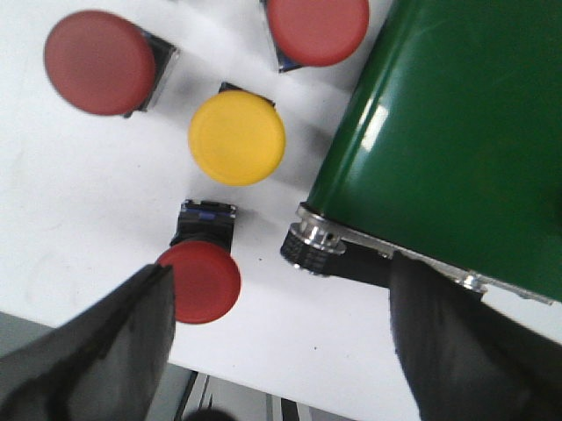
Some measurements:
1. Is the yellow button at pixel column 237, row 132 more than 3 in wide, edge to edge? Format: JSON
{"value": false}
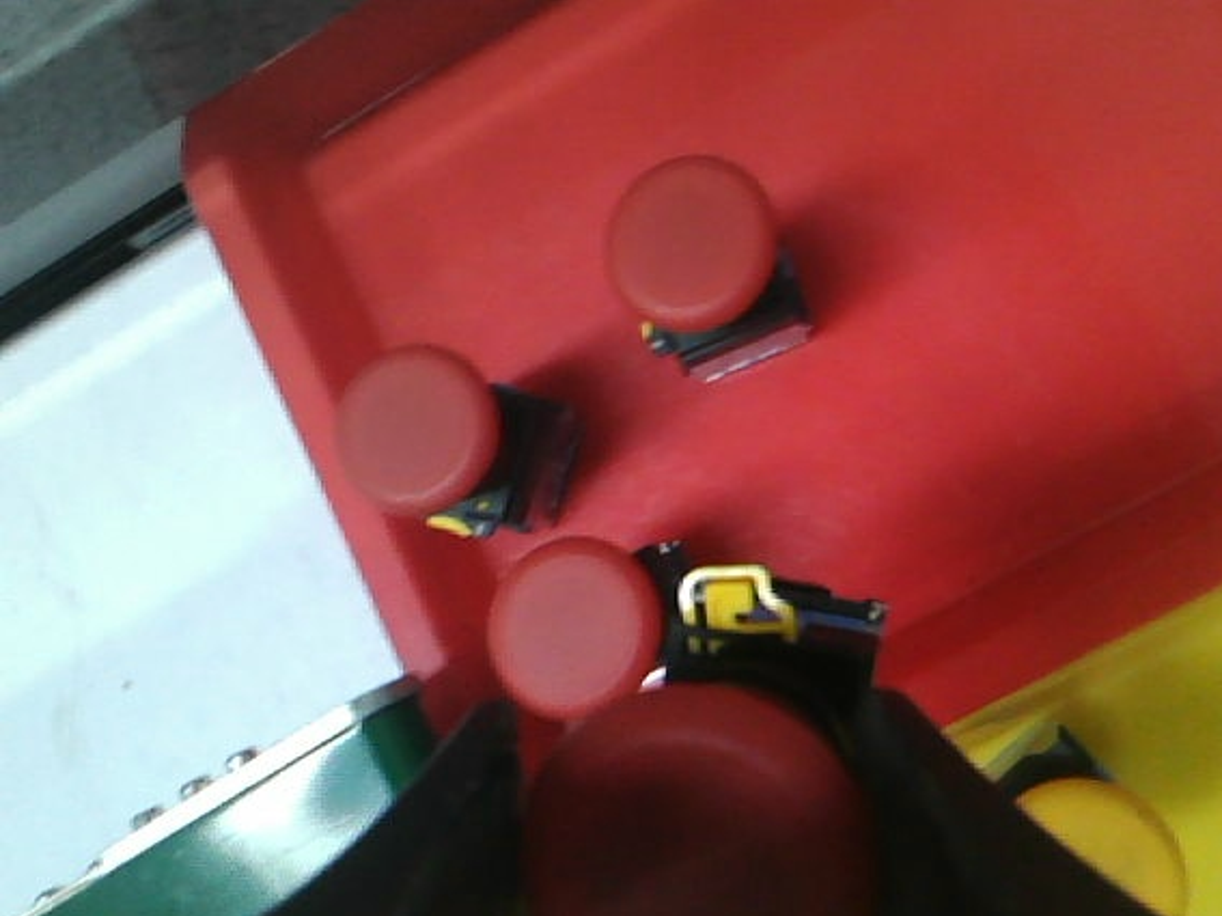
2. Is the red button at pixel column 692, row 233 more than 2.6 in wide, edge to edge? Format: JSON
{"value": false}
